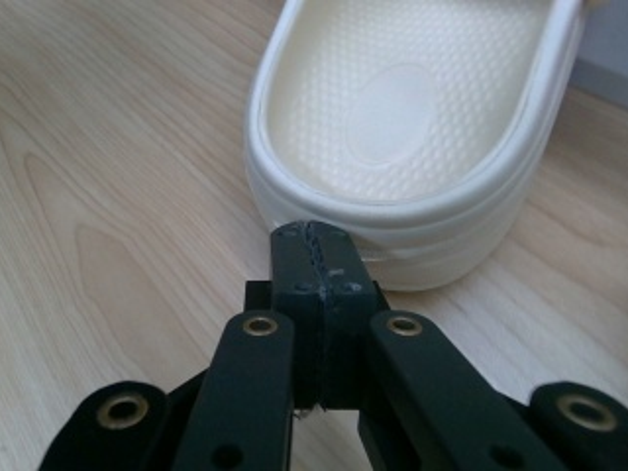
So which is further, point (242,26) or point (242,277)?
Point (242,26) lies farther out.
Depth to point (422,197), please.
Its depth is about 9.8cm.
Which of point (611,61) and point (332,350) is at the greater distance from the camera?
It's point (611,61).
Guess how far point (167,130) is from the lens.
Roughly 19.2cm from the viewpoint.
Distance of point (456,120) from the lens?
That's 12.4cm.
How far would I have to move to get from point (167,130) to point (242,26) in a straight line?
About 7.3cm apart.
